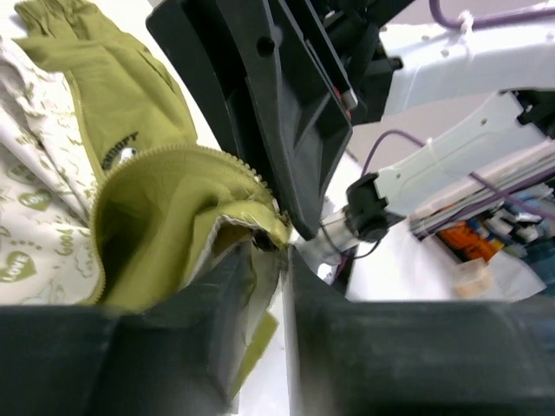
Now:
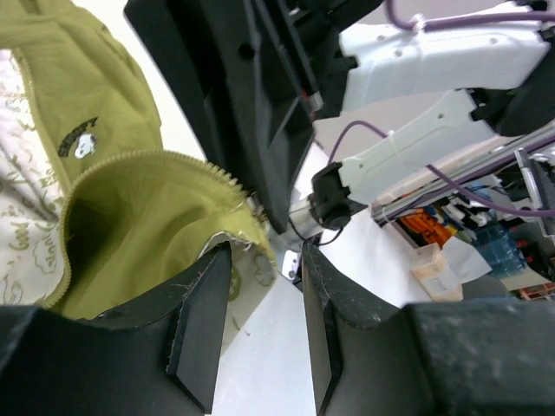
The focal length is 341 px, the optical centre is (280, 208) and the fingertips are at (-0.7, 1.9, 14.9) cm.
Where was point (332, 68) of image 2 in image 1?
[374, 70]
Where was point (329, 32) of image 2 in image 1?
[366, 30]
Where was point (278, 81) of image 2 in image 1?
[306, 77]
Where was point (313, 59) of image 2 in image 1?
[351, 59]
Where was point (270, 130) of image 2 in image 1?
[297, 129]
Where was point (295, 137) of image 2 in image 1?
[329, 138]
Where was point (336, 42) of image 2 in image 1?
[375, 41]
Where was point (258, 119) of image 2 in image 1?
[281, 115]
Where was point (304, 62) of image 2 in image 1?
[336, 58]
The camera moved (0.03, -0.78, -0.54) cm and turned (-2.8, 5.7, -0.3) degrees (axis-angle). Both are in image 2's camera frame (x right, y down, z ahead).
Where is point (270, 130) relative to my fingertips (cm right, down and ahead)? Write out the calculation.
Same point in image 1: (297, 129)
Lens distortion: small
Without the rotation = (297, 129) rotated by (2.8, -5.7, 0.3) degrees = (264, 111)
Disparity in y = 111 - 130 = -19 px
Pixels from centre = 111 - 208 = -97 px
Depth = (focal length * move down - pixels from centre * move ahead) / disparity = (341 * (-0.78) - (-97) * (-0.54)) / (-19) = (-265.98 - 52.38) / (-19) = -318.36 / (-19) = 16.8 cm
Right of the camera = (x - centre x) * depth / focal length = (270 - 280) * 16.8 / 341 = -0.5 cm
Down from the camera = (y - centre y) * depth / focal length = (130 - 208) * 16.8 / 341 = -3.8 cm
Offset = (right, down, depth) - fingertips = (-0.5, -3.8, 16.8) - (-0.7, 1.9, 14.9) = (0.2, -5.7, 1.9) cm
Is that point where the fingertips would close? no
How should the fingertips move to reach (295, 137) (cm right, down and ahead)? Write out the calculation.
Same point in image 1: (329, 138)
Lens distortion: small
Without the rotation = (329, 138) rotated by (2.8, -5.7, 0.3) degrees = (296, 121)
Disparity in y = 121 - 137 = -16 px
Pixels from centre = 121 - 208 = -87 px
Depth = (focal length * move down - pixels from centre * move ahead) / disparity = (341 * (-0.78) - (-87) * (-0.54)) / (-16) = (-265.98 - 46.98) / (-16) = -312.96 / (-16) = 19.6 cm
Right of the camera = (x - centre x) * depth / focal length = (295 - 280) * 19.6 / 341 = 0.9 cm
Down from the camera = (y - centre y) * depth / focal length = (137 - 208) * 19.6 / 341 = -4.1 cm
Offset = (right, down, depth) - fingertips = (0.9, -4.1, 19.6) - (-0.7, 1.9, 14.9) = (1.6, -6.0, 4.7) cm
Is that point where the fingertips would close? no
